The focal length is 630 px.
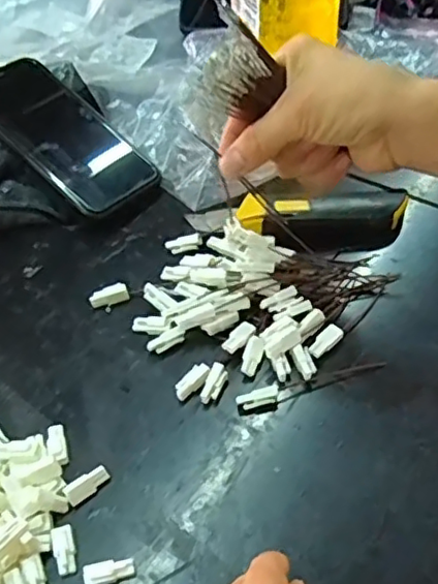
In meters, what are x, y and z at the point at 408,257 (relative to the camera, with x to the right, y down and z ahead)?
(0.137, -0.023, 0.452)

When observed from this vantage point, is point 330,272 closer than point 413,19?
Yes

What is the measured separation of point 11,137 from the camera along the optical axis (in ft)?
1.658

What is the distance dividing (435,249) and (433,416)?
141 millimetres

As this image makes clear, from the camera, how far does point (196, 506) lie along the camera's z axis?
13.43 inches

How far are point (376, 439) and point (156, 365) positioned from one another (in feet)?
0.481

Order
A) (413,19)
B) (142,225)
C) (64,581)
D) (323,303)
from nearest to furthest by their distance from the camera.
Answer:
1. (64,581)
2. (323,303)
3. (142,225)
4. (413,19)

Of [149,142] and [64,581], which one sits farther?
[149,142]

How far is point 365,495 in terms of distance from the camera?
0.336 m

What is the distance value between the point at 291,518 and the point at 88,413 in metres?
0.141

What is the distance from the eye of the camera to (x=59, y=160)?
0.503 meters

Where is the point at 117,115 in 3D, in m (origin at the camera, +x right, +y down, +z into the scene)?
(-0.081, -0.140, 0.549)

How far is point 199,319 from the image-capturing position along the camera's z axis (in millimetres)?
411

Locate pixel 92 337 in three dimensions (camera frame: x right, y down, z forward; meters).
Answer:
(-0.083, 0.032, 0.430)

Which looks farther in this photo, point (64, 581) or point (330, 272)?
point (330, 272)

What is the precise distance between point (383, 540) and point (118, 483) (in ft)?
0.498

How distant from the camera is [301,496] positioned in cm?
33.9

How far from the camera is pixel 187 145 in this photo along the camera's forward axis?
53.0 centimetres

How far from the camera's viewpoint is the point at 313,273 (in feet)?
1.439

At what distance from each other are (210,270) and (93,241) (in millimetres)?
110

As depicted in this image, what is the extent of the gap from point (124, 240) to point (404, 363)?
0.758ft

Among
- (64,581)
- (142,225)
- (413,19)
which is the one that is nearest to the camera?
(64,581)

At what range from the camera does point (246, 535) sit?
32.7 cm
